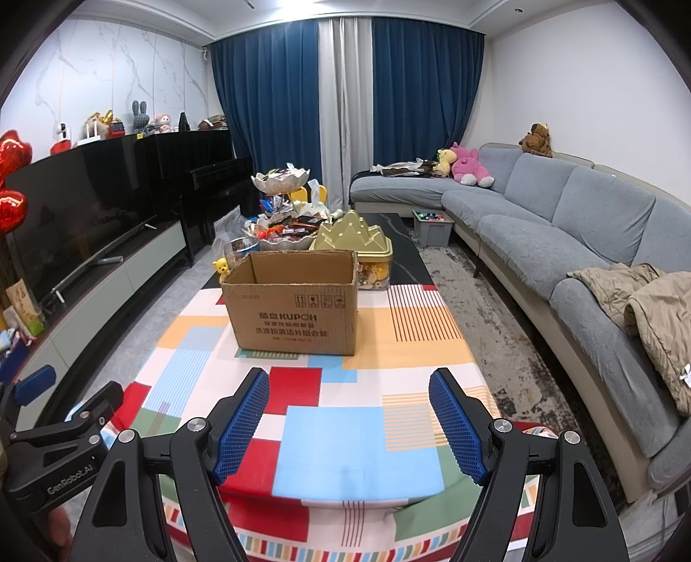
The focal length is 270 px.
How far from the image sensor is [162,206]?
1561mm

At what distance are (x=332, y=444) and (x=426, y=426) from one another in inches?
5.50

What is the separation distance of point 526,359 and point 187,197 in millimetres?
2327

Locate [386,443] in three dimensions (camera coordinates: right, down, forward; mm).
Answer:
(52, 203, 331)

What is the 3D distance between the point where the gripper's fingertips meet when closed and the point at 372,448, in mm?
263

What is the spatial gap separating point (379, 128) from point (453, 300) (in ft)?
6.78

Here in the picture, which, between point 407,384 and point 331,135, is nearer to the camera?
point 407,384

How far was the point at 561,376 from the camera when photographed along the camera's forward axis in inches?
31.85

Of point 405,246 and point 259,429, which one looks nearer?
point 259,429

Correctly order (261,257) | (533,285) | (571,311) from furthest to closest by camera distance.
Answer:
(533,285) → (571,311) → (261,257)

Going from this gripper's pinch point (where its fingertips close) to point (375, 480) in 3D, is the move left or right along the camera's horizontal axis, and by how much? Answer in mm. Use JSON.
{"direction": "right", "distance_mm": 33}

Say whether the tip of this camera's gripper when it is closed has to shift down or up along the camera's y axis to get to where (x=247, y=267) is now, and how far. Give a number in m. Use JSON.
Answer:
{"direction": "up", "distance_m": 0.100}

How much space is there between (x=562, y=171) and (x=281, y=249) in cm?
180.8

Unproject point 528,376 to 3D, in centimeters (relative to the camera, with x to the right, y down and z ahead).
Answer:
(70.2, 30.7, 84.3)

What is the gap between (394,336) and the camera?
0.52 metres

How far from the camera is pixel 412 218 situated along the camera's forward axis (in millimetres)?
2076

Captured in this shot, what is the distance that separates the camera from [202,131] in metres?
1.83

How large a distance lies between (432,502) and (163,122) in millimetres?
2641

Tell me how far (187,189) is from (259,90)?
148.3 centimetres

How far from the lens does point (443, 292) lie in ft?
4.48

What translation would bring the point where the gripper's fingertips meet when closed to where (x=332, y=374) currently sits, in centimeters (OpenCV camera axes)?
(-3.0, 9.5, 31.5)

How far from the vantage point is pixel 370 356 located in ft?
1.57

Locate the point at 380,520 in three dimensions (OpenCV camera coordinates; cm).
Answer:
(4.2, 29.7, 26.3)

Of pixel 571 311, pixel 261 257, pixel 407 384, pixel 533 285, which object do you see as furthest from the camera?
pixel 533 285

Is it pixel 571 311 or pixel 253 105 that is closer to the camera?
pixel 571 311

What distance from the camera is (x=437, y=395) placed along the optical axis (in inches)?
4.15

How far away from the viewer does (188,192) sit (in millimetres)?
1528
